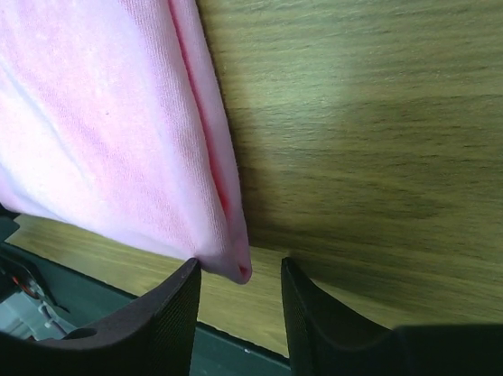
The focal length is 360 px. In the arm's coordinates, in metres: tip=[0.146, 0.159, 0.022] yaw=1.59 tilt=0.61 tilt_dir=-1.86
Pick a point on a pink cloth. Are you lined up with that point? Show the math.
Pink cloth: at (95, 130)
Where the gripper would land if it went straight down: (239, 265)
Gap right in the picture ≈ -0.068 m
Gap up in the picture ≈ 0.045 m
Picture right, in the arm's axes = (cos(yaw), sin(yaw)) = (cos(1.59), sin(1.59)) = (-0.019, 1.000)
Picture up, in the arm's axes = (-sin(yaw), cos(yaw)) = (-1.000, -0.019)
Move = gap right · picture right + gap up · picture up = -0.068 · (-0.019, 1.000) + 0.045 · (-1.000, -0.019) = (-0.044, -0.069) m
New position = tip + move = (0.146, 0.159) + (-0.044, -0.069) = (0.102, 0.090) m
Length of the move = √((-0.044)² + (-0.069)²) = 0.082 m
Lined up (within 0.02 m)? 0.082 ≥ 0.02, so no
